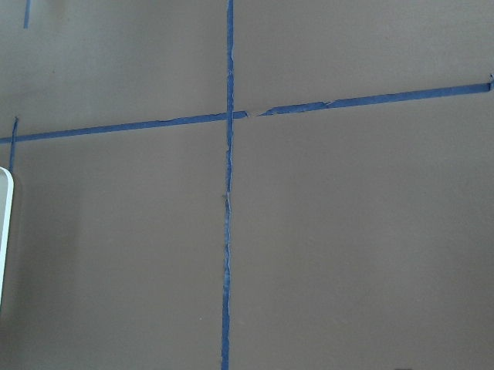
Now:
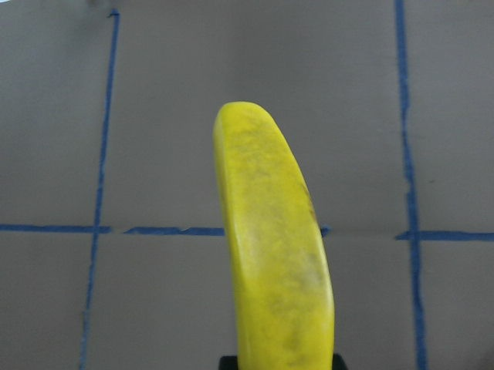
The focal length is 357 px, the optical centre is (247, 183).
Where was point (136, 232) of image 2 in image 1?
[275, 112]
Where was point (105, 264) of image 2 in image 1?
[244, 147]
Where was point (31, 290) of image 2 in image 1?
[164, 182]
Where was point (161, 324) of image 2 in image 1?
[314, 197]
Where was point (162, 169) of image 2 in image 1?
[299, 48]
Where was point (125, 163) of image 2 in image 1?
[255, 48]
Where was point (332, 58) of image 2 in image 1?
out of view
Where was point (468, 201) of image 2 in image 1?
out of view
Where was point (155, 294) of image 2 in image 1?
[304, 169]
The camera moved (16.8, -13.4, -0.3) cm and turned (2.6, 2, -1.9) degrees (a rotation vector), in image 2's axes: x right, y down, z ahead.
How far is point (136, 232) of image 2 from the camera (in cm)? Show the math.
In image 1: (275, 112)
Lens distortion: small
Without the rotation = (275, 112) rotated by (-2.6, -2, 1.9) degrees = (264, 130)
Disparity in x = 264 - 136 = 128 px
Pixels from centre = 264 - 247 = 17 px
Depth = (focal length × move right - pixels from centre × move ahead) / disparity = (357 × 16.8 - 17 × (-0.3)) / 128 = (5997.6 - (-5.1)) / 128 = 6002.7 / 128 = 46.9 cm
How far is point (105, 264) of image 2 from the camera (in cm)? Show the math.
In image 1: (244, 147)
Lens distortion: small
Without the rotation = (244, 147) rotated by (-2.6, -2, 1.9) degrees = (232, 163)
Disparity in x = 232 - 105 = 127 px
Pixels from centre = 232 - 247 = -15 px
Depth = (focal length × move right - pixels from centre × move ahead) / disparity = (357 × 16.8 - (-15) × (-0.3)) / 127 = (5997.6 - 4.5) / 127 = 5993.1 / 127 = 47.2 cm
